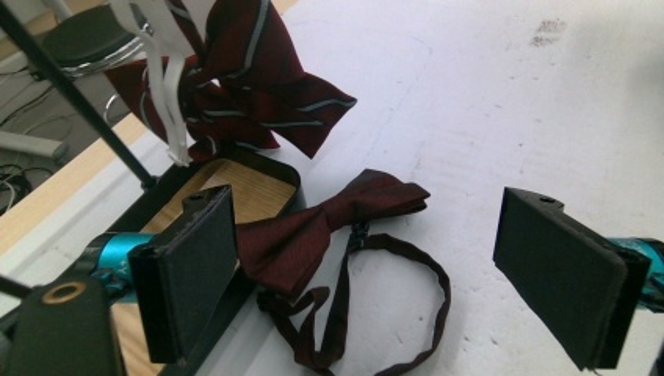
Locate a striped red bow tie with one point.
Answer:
(251, 86)

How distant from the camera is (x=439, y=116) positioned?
28.7cm

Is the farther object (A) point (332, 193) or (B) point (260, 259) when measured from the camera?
(A) point (332, 193)

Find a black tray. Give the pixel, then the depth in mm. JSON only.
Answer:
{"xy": [267, 160], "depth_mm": 242}

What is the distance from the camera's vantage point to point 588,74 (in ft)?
0.972

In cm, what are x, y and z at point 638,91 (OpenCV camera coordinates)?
(25.0, -7.9, 27.7)

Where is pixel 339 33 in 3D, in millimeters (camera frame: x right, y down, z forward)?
(7, -174, 383)

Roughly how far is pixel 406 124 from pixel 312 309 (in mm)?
170

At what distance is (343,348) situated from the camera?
185 mm

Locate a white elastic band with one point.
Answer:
(168,86)

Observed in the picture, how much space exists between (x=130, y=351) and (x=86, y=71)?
3.258 ft

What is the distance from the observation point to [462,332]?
0.186m

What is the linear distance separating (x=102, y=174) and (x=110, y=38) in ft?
2.769

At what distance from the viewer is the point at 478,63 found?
32.3 centimetres

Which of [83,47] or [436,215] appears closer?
[436,215]

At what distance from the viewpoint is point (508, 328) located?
184 millimetres

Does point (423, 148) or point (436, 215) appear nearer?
point (436, 215)

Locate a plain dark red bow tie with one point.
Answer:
(313, 231)

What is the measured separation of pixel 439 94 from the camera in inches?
11.92

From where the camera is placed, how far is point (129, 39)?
92.1 centimetres

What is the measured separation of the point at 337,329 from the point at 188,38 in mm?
179
